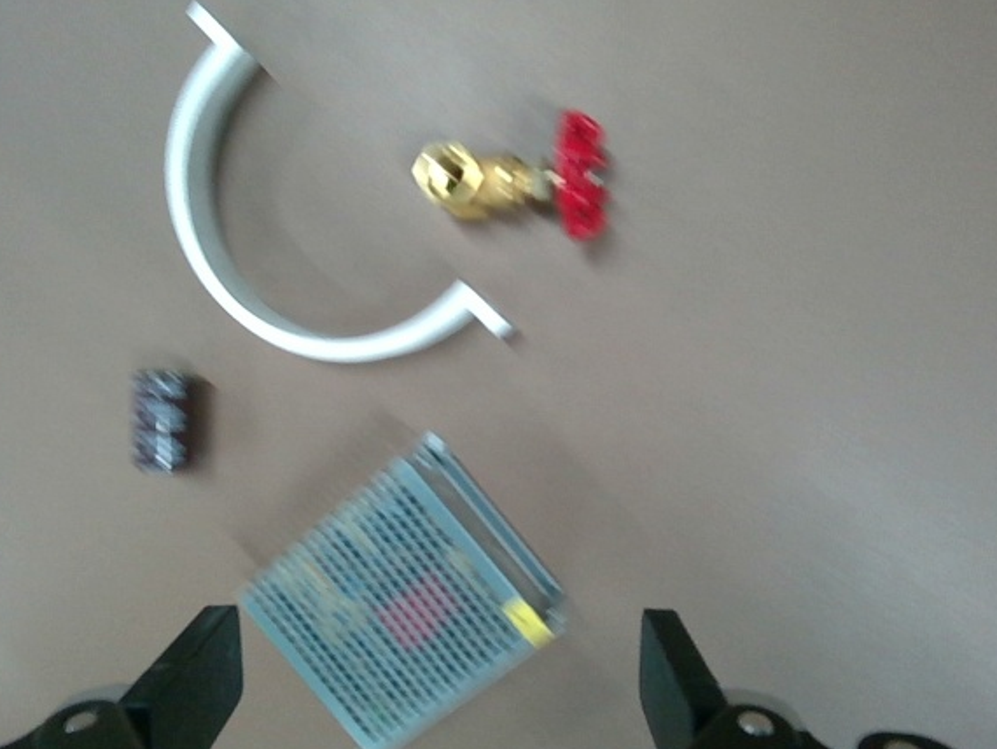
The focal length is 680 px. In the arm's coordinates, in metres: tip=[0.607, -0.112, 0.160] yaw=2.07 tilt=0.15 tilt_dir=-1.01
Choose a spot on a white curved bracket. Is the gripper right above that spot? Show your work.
White curved bracket: at (216, 84)
Where the gripper would land: (512, 484)
Error right in the picture: about -0.131 m
Error up in the picture: about 0.188 m
Picture right, in the arm's axes = (cos(yaw), sin(yaw)) = (cos(2.07), sin(2.07)) = (-0.479, 0.878)
Picture up, in the arm's axes = (-sin(yaw), cos(yaw)) = (-0.878, -0.479)
Move = error right * picture right + error up * picture up = -0.131 * (-0.479, 0.878) + 0.188 * (-0.878, -0.479) = (-0.102, -0.205) m
New position = tip + move = (0.607, -0.112) + (-0.102, -0.205) = (0.505, -0.317) m
Distance to move = sqrt((-0.102)^2 + (-0.205)^2) = 0.229 m
Lined up (within 0.02 m)? 0.229 >= 0.02, so no
